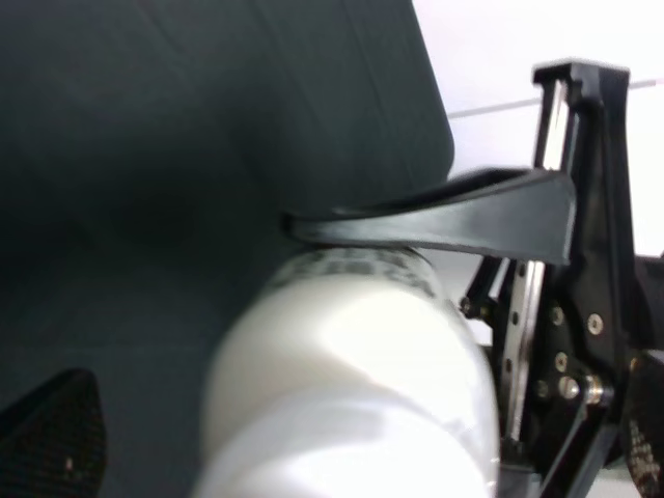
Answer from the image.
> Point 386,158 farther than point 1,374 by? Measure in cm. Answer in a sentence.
My estimate is 26.7cm.
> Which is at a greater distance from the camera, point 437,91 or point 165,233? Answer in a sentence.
It would be point 437,91.
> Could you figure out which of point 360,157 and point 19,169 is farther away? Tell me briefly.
point 360,157
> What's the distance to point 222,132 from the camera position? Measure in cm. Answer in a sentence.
The camera is 35.1cm from point 222,132.
